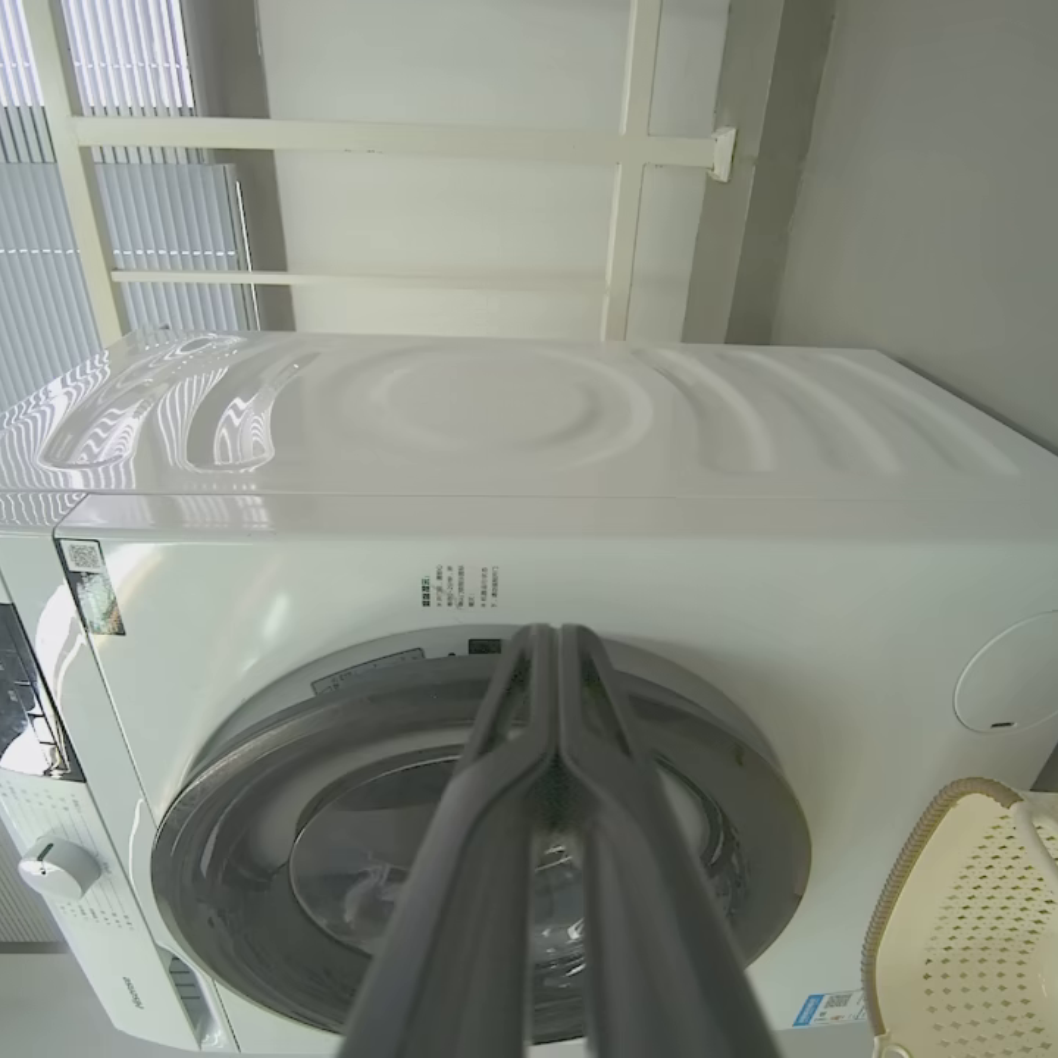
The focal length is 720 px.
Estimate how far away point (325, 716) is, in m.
0.387
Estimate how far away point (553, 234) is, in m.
1.096
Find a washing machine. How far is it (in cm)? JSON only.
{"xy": [218, 563], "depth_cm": 38.1}
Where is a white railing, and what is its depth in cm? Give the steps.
Pixel: (629, 149)
Endpoints: (60, 171), (729, 171)
Size in pixels = 729 - 60 = 669 px
Real size: about 89.6 cm
Distance from the camera = focal length * real size / size in pixels = 720 * 89.6 / 669 = 96.4 cm
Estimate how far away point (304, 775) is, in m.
0.428
